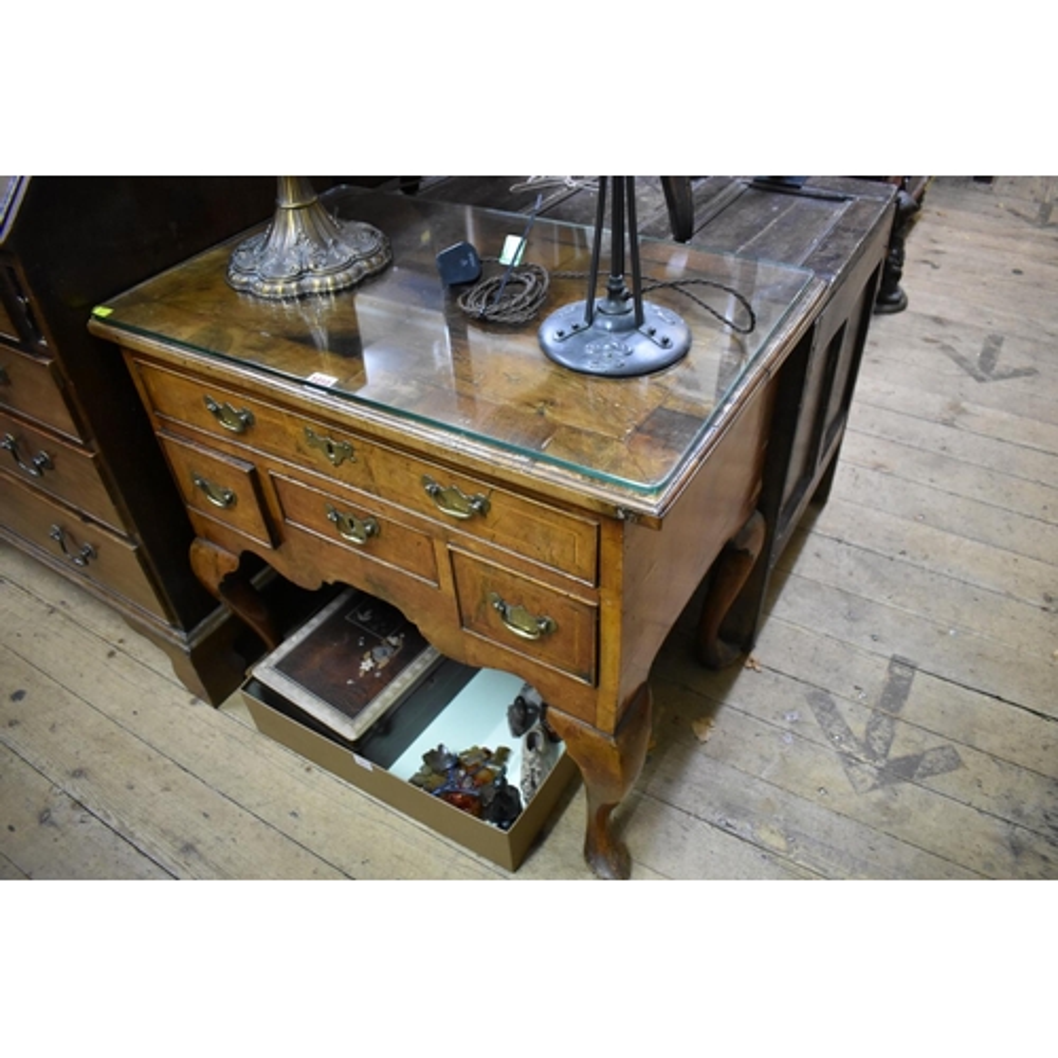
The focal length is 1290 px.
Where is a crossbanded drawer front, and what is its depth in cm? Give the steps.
Pixel: (384, 472)
Opposite edges: (138, 371), (595, 557)
Apparent span = sqrt((595 - 138)**2 + (557 - 371)**2) = 493 px
Actual span ~ 57.0 cm
Distance = focal length * actual span / apparent span = 1290 * 57.0 / 493 = 149.1 cm
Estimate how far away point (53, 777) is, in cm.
197.0
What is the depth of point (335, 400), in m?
1.448
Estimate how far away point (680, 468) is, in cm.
132.3
